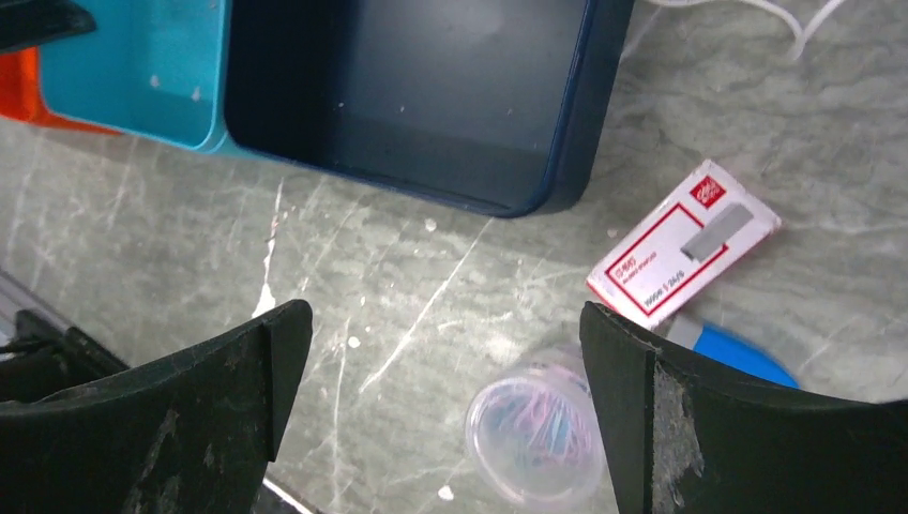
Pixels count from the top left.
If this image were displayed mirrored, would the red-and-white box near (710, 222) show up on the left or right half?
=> left
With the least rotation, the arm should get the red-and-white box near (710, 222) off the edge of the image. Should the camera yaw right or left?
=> left
